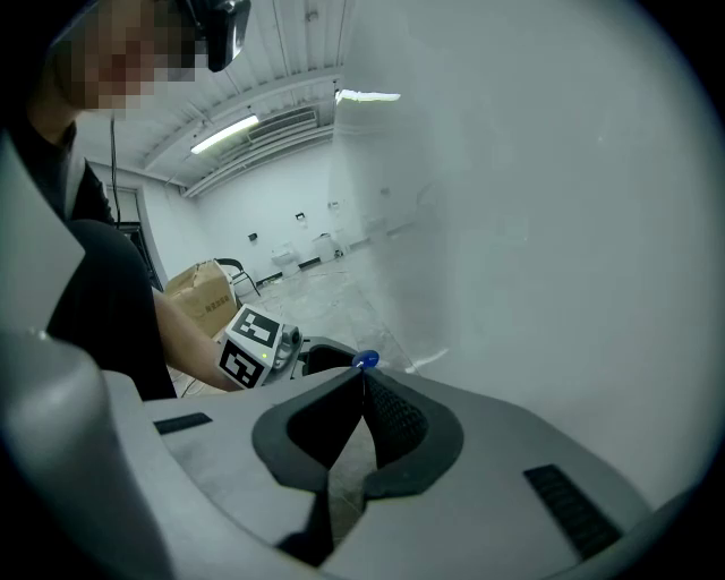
Question: distance the point at (x=504, y=279) and the point at (x=265, y=304)
(Unit: m) Leave out the unit.
Answer: 1.88

Question: Estimate the camera's range to the point at (x=265, y=304). (Unit: m) Leave out the unit.
Answer: 1.62

Question: Looking at this photo, what's the depth of the point at (x=318, y=219)? (Unit: m) Leave out the unit.
Answer: 3.52

Question: For this image, determine the depth of the point at (x=288, y=195). (Unit: m) Leave out the unit.
Answer: 3.28

